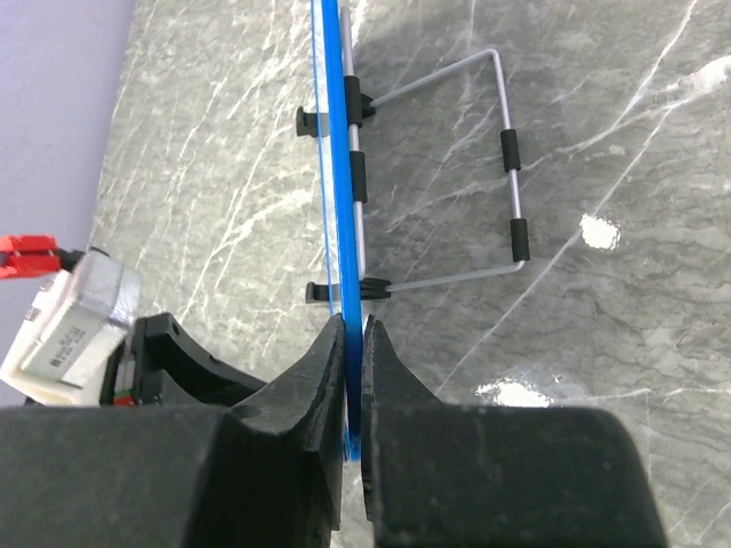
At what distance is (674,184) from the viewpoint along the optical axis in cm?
23.5

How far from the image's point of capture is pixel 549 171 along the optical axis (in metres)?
0.275

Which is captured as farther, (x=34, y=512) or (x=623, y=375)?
(x=623, y=375)

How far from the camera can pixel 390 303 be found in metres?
0.342

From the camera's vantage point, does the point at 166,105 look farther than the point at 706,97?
Yes

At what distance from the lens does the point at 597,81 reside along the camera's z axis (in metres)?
0.262

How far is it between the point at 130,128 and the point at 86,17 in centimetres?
17.4

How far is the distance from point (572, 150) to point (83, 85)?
2.304 feet

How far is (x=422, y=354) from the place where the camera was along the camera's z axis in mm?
323

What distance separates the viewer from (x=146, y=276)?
577 mm

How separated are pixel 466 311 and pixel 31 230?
2.240ft

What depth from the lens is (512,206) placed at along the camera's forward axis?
0.948ft

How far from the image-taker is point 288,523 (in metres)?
0.058

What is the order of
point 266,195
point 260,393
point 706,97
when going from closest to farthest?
point 260,393
point 706,97
point 266,195

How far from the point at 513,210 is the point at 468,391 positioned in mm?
122

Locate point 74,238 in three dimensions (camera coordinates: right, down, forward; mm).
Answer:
(-475, -54, 703)

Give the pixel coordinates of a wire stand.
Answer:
[504,171]

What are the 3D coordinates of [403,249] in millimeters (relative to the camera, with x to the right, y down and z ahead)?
(22, -17, 337)
